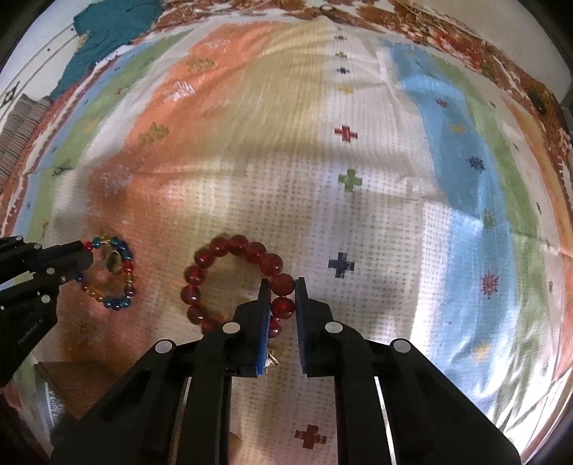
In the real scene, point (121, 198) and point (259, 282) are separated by 0.136m, point to point.
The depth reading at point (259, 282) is 0.131m.
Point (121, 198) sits 0.145m from the camera.
